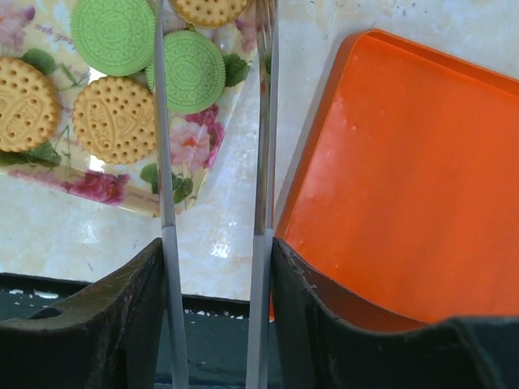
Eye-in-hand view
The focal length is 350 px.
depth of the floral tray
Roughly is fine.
Approximately 177 mm

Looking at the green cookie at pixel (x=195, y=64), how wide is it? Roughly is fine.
Approximately 33 mm

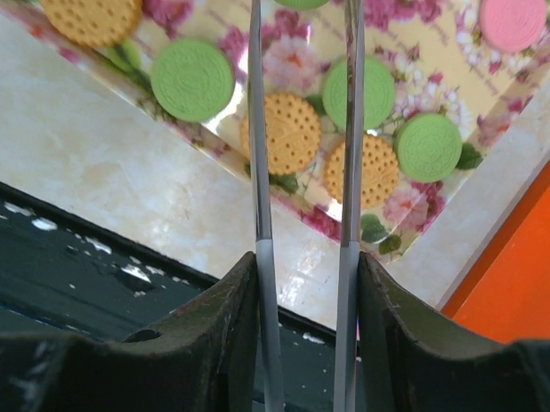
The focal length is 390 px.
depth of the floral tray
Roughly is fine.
Approximately 246 mm

